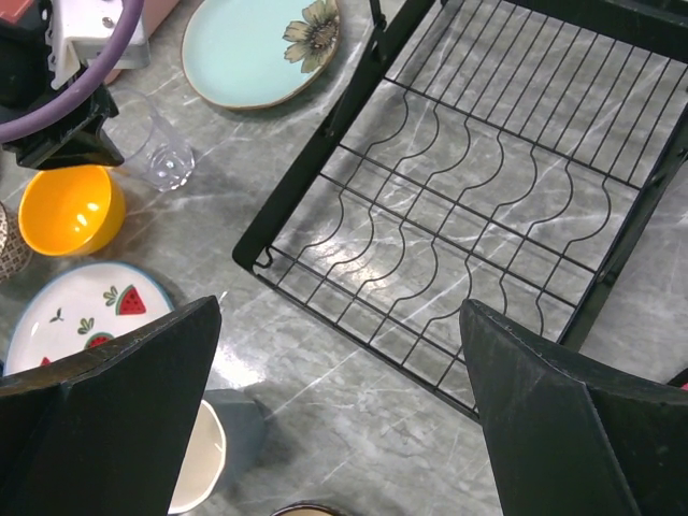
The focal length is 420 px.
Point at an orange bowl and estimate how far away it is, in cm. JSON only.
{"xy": [72, 206], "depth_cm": 47.5}
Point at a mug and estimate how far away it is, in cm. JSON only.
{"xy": [15, 252], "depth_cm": 45.5}
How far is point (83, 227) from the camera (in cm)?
47.5
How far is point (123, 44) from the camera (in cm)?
24.7
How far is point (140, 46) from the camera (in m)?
0.268
